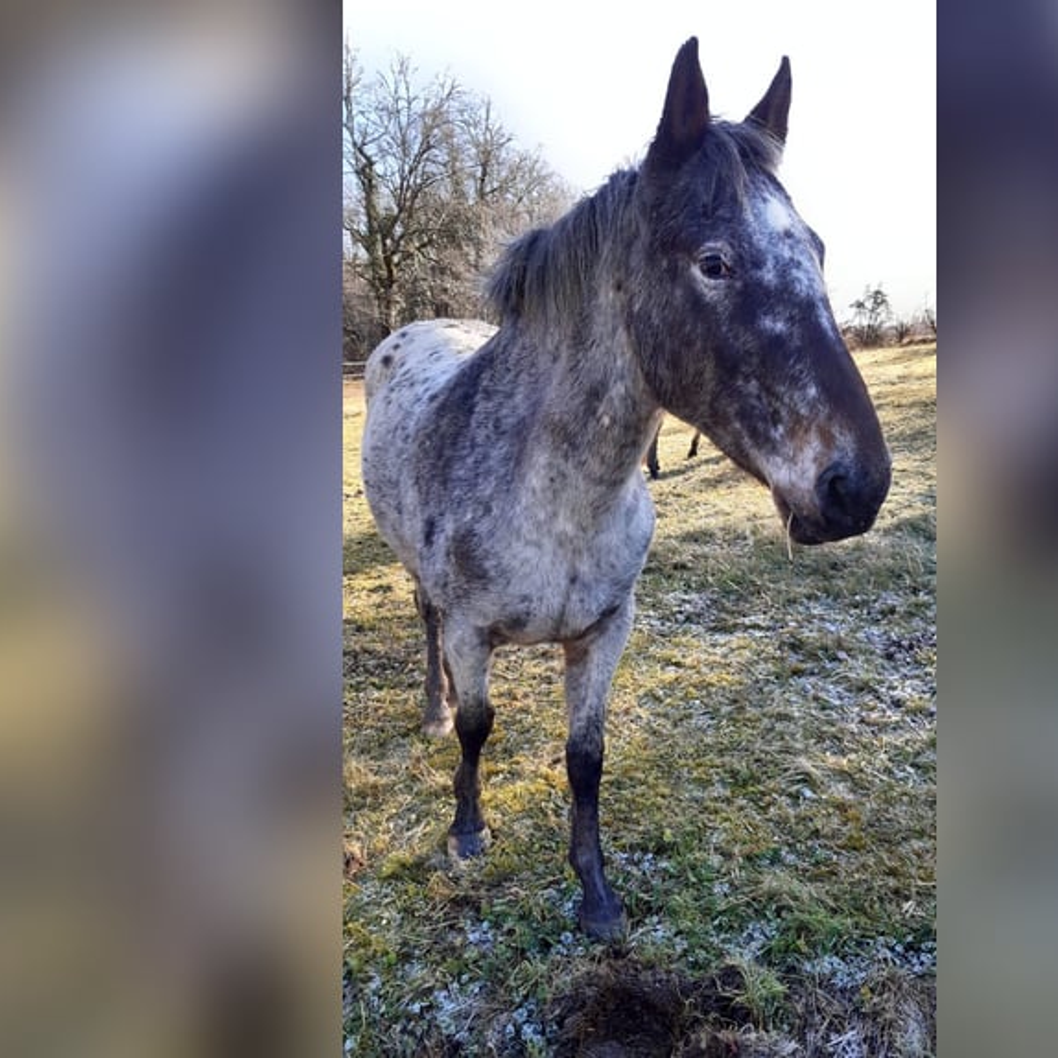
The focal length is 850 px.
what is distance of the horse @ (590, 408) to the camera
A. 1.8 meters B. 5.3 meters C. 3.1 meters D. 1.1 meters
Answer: A
